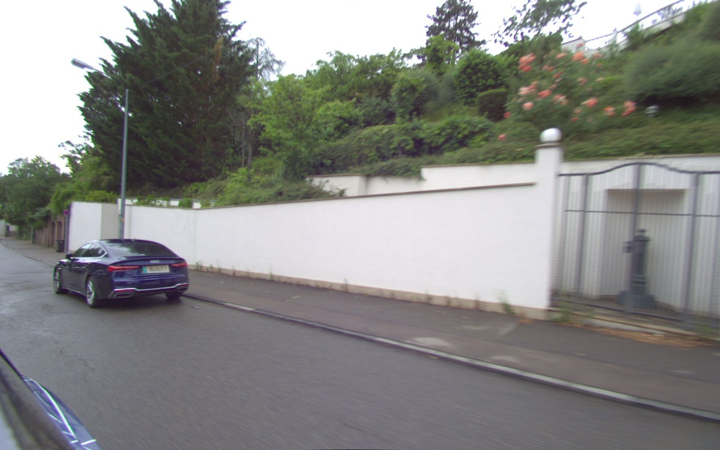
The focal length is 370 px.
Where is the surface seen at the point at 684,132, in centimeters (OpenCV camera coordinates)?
(592, -159, 671)

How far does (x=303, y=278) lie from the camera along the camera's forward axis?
10.1 metres

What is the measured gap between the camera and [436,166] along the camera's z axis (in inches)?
375

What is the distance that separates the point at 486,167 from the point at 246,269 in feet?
25.3

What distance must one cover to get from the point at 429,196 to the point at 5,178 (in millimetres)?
75317

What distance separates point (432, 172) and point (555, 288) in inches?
167

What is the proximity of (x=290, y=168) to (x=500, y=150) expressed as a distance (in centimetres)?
825

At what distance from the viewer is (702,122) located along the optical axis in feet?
22.6

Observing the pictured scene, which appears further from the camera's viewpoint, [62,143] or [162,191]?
[62,143]

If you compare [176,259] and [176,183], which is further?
[176,183]

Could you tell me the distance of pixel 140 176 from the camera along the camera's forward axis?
2341cm

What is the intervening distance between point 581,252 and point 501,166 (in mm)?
2399

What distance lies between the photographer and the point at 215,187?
16.6 metres

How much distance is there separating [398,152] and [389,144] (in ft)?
1.19

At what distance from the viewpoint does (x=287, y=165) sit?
47.2 ft

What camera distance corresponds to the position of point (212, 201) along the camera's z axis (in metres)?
14.8

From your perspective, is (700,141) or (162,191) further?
(162,191)

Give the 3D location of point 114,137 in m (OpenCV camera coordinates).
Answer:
(-12.68, -4.44, 19.79)

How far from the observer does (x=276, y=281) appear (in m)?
10.8

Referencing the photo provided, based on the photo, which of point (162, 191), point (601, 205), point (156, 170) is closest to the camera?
point (601, 205)

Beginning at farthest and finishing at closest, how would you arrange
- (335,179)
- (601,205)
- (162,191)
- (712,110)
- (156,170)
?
(162,191), (156,170), (335,179), (712,110), (601,205)

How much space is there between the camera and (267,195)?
11471 mm

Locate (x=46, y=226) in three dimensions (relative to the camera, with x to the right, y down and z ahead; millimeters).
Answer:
(-31010, 291, 37641)
